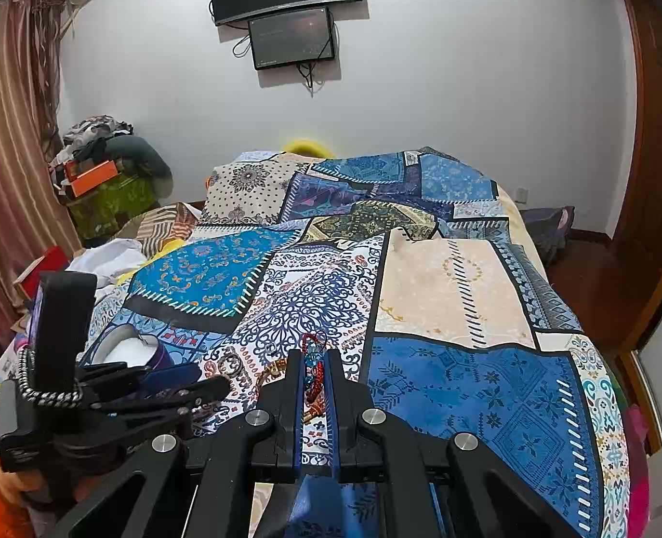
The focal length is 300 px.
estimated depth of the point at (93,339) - 35.2 cm.
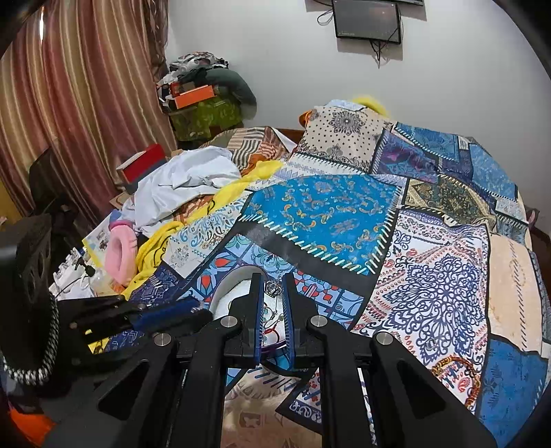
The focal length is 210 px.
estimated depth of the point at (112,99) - 108.7 cm.
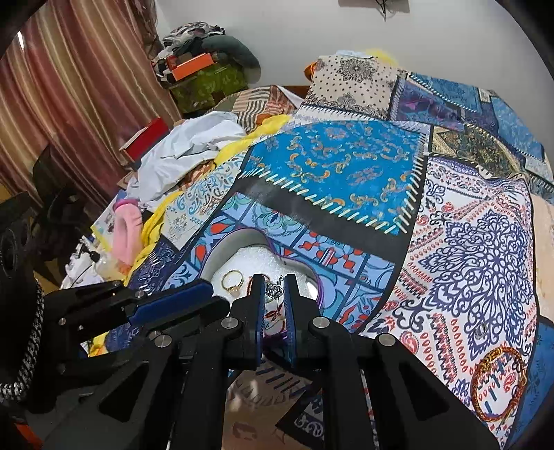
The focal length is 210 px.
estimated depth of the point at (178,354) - 6.4 cm.
